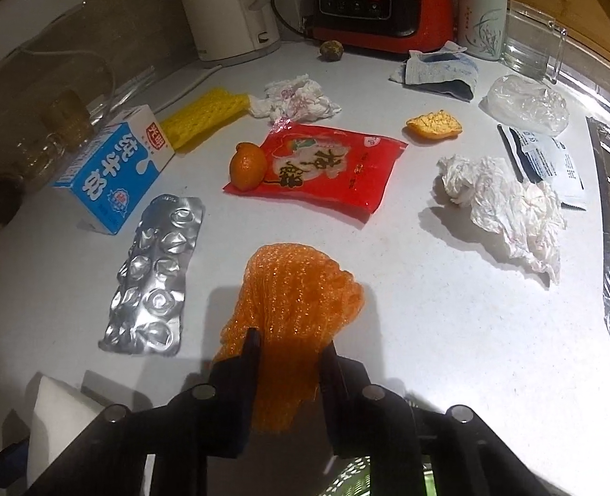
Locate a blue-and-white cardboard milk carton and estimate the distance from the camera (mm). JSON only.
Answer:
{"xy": [111, 174], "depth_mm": 198}

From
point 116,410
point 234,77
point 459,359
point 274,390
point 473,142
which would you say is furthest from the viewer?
point 234,77

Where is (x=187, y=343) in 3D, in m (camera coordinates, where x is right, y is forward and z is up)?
(-0.067, 0.153, -0.055)

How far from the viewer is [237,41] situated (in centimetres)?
37.4

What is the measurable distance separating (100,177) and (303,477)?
0.244 m

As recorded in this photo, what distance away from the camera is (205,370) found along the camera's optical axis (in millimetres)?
143

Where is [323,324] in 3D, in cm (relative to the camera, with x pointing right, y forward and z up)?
(0.8, 11.6, -3.0)

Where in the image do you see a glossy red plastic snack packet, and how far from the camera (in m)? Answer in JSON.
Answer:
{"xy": [317, 169], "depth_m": 0.203}

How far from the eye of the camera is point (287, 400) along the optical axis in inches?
4.13

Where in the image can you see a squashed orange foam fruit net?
[293,312]

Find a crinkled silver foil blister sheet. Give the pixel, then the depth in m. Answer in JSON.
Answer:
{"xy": [151, 279], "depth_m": 0.164}

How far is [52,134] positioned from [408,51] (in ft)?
1.785

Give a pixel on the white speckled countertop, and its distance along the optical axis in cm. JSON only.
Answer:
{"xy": [455, 332], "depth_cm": 13.7}

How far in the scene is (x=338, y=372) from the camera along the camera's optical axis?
0.291 ft

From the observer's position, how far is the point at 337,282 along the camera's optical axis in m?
0.126

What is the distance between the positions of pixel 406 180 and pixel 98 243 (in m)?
0.259

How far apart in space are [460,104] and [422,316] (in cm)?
24.9

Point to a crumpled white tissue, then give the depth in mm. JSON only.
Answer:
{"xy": [508, 207], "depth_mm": 139}

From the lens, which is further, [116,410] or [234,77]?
[234,77]

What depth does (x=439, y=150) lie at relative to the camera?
8.59 inches

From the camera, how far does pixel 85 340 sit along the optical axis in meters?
0.162

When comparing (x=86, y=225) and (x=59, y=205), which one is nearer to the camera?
(x=86, y=225)

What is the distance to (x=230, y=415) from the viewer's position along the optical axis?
0.068 meters
